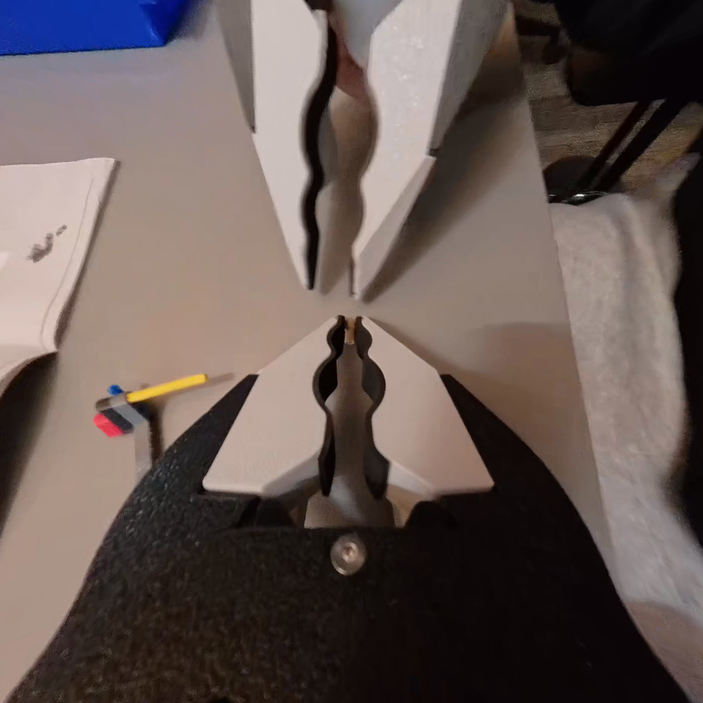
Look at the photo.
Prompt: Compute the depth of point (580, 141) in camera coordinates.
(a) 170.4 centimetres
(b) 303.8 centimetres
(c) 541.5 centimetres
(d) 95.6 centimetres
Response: d

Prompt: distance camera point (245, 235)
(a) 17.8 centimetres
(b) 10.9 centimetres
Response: a

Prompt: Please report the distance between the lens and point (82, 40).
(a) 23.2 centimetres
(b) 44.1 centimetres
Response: a

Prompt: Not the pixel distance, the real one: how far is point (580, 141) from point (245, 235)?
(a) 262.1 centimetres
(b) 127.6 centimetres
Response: b

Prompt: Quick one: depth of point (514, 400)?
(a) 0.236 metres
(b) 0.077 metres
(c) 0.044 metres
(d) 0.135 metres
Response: d

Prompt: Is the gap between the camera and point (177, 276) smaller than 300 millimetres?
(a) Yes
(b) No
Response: a

